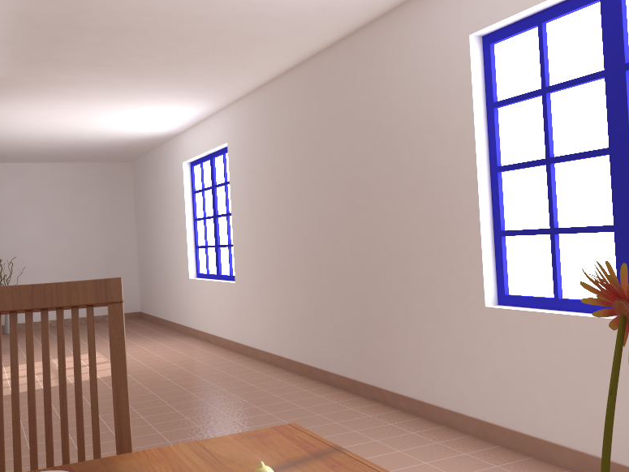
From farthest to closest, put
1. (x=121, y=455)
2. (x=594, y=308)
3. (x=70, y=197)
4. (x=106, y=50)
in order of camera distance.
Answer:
1. (x=70, y=197)
2. (x=106, y=50)
3. (x=594, y=308)
4. (x=121, y=455)

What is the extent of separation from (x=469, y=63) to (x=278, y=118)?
2.60 meters

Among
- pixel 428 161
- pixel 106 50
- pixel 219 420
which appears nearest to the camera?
pixel 428 161

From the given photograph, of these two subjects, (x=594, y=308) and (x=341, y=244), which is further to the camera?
(x=341, y=244)

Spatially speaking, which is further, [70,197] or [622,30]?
[70,197]

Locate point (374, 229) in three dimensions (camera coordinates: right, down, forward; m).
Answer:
(0.40, -0.04, 4.76)

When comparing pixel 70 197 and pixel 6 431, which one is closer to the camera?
pixel 6 431

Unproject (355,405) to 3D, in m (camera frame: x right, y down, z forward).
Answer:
(0.27, 1.12, 4.76)

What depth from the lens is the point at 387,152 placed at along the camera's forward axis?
179 inches

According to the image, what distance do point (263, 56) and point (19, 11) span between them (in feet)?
5.93

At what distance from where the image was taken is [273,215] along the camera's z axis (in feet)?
20.8

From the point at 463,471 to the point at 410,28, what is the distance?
251cm

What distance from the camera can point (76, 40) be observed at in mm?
4739

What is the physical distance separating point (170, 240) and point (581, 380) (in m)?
7.23

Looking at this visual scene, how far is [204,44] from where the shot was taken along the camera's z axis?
16.3ft

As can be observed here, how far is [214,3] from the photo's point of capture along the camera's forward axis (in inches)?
163

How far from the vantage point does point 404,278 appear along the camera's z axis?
4453mm

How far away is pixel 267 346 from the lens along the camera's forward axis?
6.63m

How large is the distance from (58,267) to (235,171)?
16.9 feet

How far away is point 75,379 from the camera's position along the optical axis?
1548 mm

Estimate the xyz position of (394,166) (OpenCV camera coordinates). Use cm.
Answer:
(50, -43, 449)

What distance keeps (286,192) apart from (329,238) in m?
0.86

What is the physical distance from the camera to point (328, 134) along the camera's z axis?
5.30m
